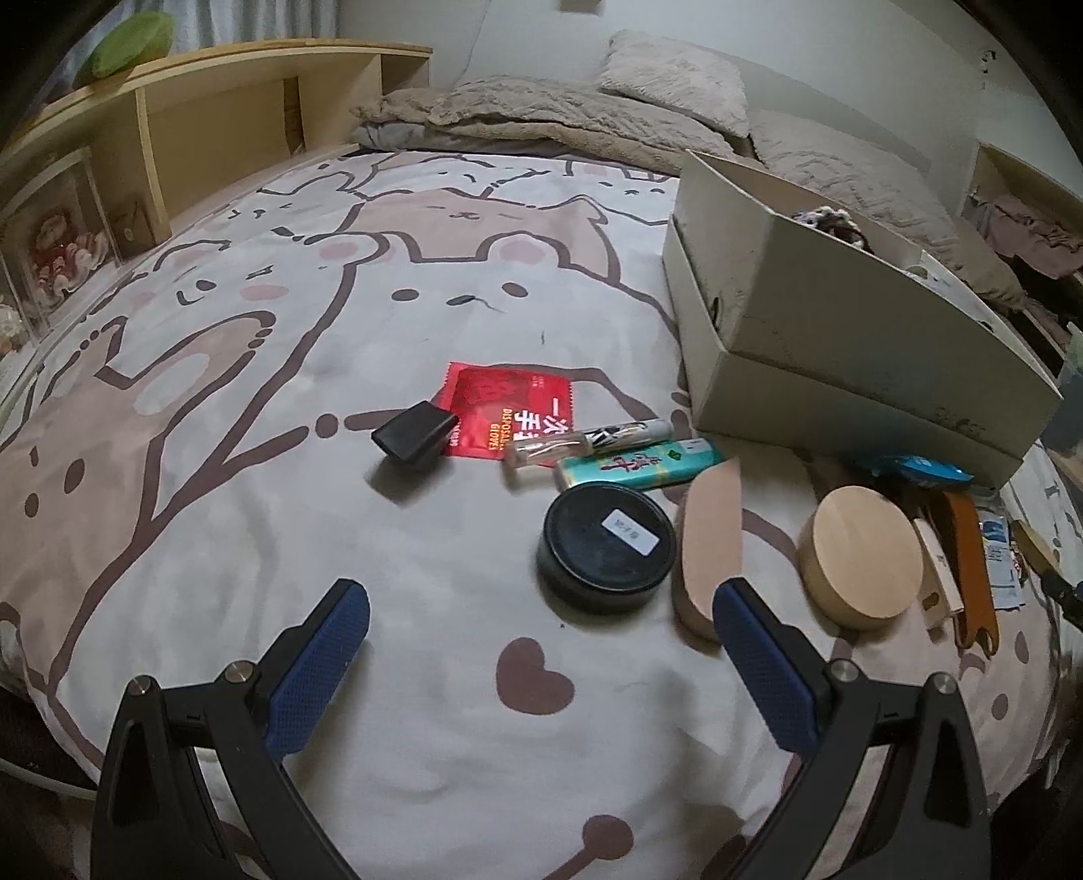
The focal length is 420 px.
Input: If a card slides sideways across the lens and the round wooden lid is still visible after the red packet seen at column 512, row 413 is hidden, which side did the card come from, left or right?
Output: Left.
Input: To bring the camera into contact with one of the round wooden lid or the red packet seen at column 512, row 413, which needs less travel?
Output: The round wooden lid.
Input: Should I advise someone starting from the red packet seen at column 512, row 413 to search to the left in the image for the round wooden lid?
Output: No.
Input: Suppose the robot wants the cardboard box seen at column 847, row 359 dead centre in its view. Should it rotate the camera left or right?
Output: Right.
